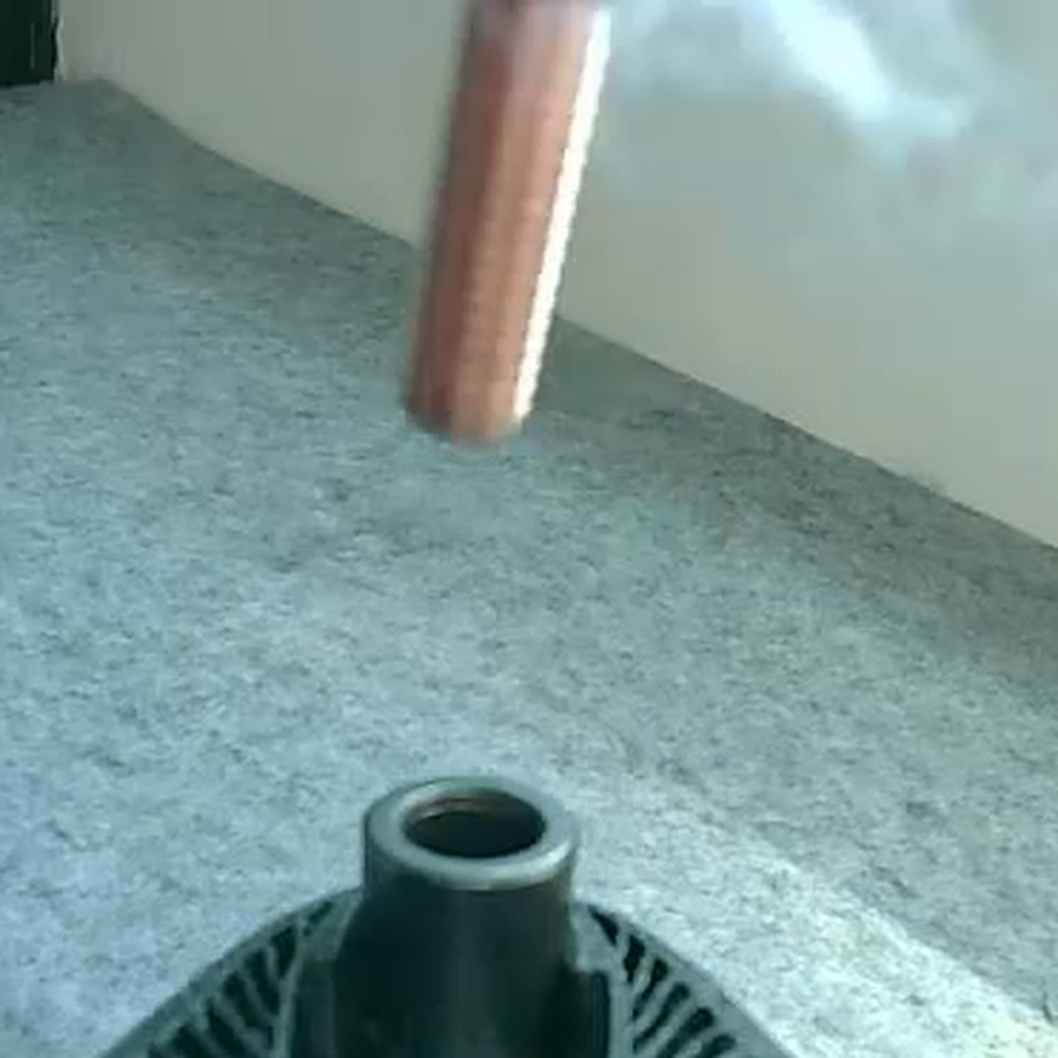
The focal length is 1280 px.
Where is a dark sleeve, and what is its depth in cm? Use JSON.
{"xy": [454, 1005], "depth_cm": 10.5}
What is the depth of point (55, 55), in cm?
70.5
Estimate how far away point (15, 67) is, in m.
0.703
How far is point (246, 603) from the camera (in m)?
0.357
